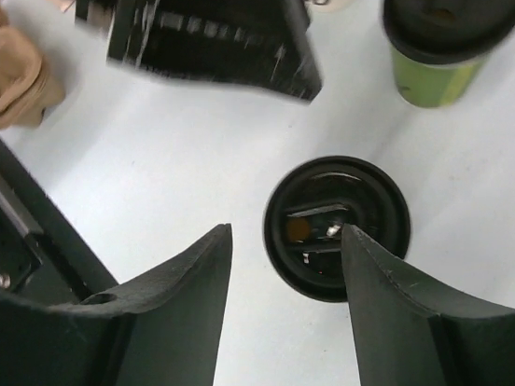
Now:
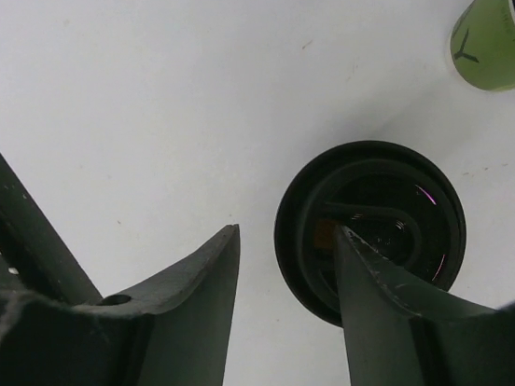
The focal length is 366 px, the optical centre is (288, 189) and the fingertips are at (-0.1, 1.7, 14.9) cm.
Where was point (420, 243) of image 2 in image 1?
[363, 218]
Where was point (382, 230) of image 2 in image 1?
[334, 215]
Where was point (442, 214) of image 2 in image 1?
[372, 191]
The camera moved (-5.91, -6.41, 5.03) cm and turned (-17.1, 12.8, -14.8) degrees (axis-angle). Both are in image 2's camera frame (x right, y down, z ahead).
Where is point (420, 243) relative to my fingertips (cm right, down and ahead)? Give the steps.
Match in image 1: (363, 218)
Lens distortion: small
Corrected for the turn = (363, 218) rotated by (17.1, -12.8, 14.8) degrees = (285, 116)
Disparity in x = 285 - 420 = -135 px
Pixels from centre = 285 - 288 = -3 px
Depth = (focal length * move right - pixels from centre * move ahead) / disparity = (366 * (-5.91) - (-3) * 5.03) / (-135) = (-2163.06 - (-15.09)) / (-135) = -2147.97 / (-135) = 15.9 cm
Right of the camera = (x - centre x) * depth / focal length = (420 - 288) * 15.9 / 366 = 5.7 cm
Down from the camera = (y - centre y) * depth / focal length = (243 - 189) * 15.9 / 366 = 2.3 cm
Offset = (right, down, depth) - fingertips = (5.7, 2.3, 15.9) - (-0.1, 1.7, 14.9) = (5.8, 0.6, 1.0) cm
Would closing now pinch that exact spot? no
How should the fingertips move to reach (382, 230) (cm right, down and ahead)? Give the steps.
Match in image 1: (334, 215)
Lens distortion: small
Corrected for the turn = (334, 215) rotated by (17.1, -12.8, 14.8) degrees = (258, 106)
Disparity in x = 258 - 382 = -124 px
Pixels from centre = 258 - 288 = -30 px
Depth = (focal length * move right - pixels from centre * move ahead) / disparity = (366 * (-5.91) - (-30) * 5.03) / (-124) = (-2163.06 - (-150.9)) / (-124) = -2012.16 / (-124) = 16.2 cm
Right of the camera = (x - centre x) * depth / focal length = (382 - 288) * 16.2 / 366 = 4.2 cm
Down from the camera = (y - centre y) * depth / focal length = (230 - 189) * 16.2 / 366 = 1.8 cm
Offset = (right, down, depth) - fingertips = (4.2, 1.8, 16.2) - (-0.1, 1.7, 14.9) = (4.3, 0.1, 1.3) cm
Would closing now pinch that exact spot? maybe
